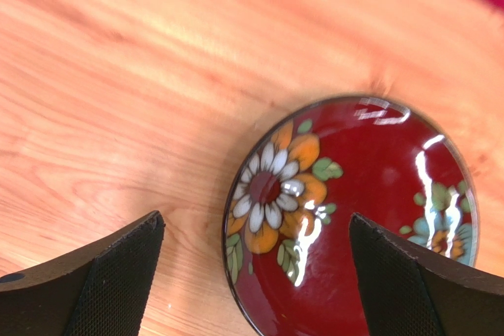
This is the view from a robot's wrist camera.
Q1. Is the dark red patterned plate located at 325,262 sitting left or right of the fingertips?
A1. right

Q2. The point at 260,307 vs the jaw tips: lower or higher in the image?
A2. lower

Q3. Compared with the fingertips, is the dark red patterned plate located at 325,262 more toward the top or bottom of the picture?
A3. bottom

